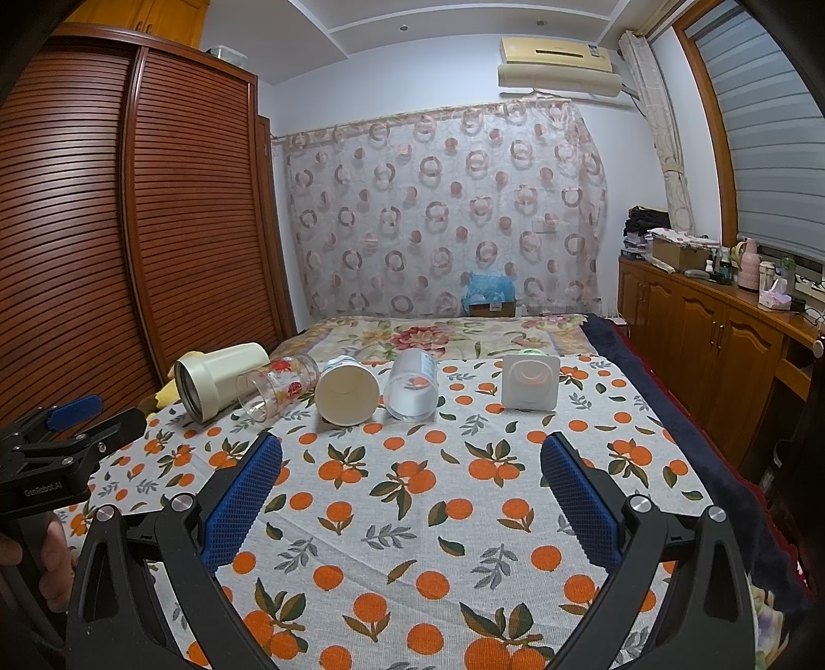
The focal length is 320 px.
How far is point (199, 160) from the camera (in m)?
0.864
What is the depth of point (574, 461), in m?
0.085
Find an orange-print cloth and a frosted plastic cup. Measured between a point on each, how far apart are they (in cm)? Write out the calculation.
Orange-print cloth: pixel (396, 545), depth ≈ 19.2 cm
Frosted plastic cup: pixel (411, 391), depth ≈ 34.1 cm
Difference in the image plane ≈ 9.2 cm
Depth difference = 34.1 - 19.2 = 14.9 cm
Distance = sqrt(difference in the image plane^2 + depth difference^2) = sqrt(9.2^2 + 14.9^2) = 17.5 cm
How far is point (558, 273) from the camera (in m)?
2.001
